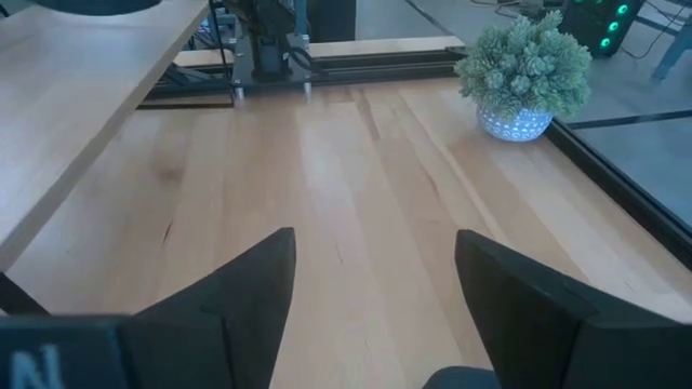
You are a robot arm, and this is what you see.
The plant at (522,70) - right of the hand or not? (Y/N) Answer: Y.
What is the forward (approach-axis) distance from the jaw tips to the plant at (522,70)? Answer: 32.0 centimetres more.
